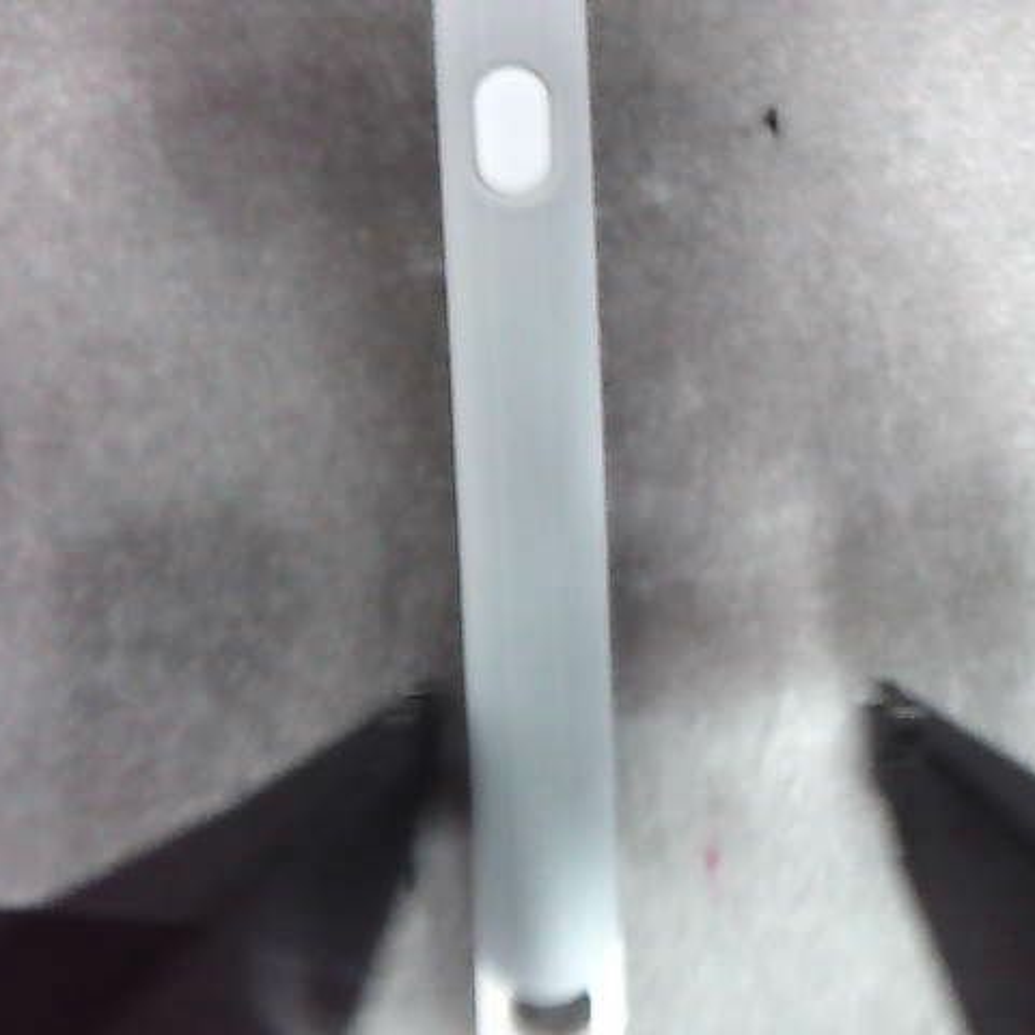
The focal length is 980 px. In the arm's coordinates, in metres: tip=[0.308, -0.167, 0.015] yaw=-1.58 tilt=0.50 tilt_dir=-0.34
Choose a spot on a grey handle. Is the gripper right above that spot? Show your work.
Grey handle: pixel (525, 542)
Spot straight below the gripper: (646, 713)
Error right in the picture ≈ -0.018 m
Error up in the picture ≈ 0.023 m
Picture right, in the arm's axes = (cos(yaw), sin(yaw)) = (cos(-1.58), sin(-1.58)) = (-0.009, -1.000)
Picture up, in the arm's axes = (-sin(yaw), cos(yaw)) = (1.000, -0.009)
Move = error right * picture right + error up * picture up = -0.018 * (-0.009, -1.000) + 0.023 * (1.000, -0.009) = (0.023, 0.018) m
Target = tip + move = (0.308, -0.167) + (0.023, 0.018) = (0.331, -0.149) m
Distance to move = sqrt(0.023^2 + 0.018^2) = 0.029 m
Lined up (within 0.02 m)? 0.029 >= 0.02, so no
